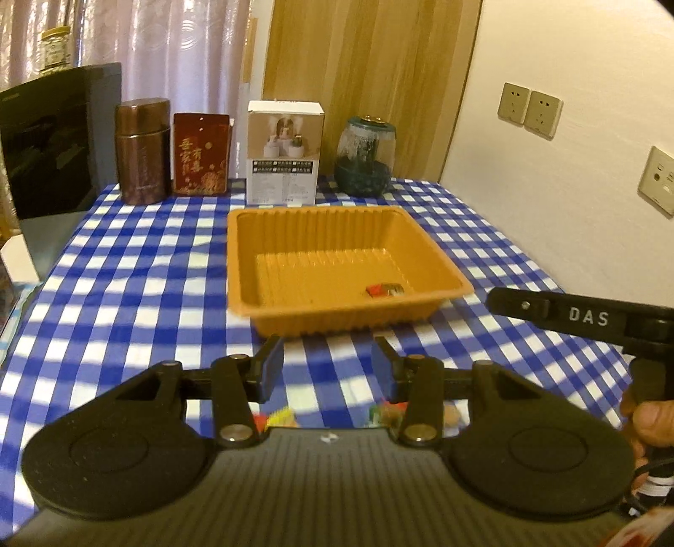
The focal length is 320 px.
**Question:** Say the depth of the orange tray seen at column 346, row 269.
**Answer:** about 18 in

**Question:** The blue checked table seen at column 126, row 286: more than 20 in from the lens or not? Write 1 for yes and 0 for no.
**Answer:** 0

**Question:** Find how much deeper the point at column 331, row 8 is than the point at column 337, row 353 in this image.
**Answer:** about 6 in

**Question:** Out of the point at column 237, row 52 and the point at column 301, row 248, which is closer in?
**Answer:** the point at column 301, row 248

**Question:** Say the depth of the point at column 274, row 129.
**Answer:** about 20 in

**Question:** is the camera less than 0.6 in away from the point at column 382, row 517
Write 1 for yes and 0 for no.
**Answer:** 0

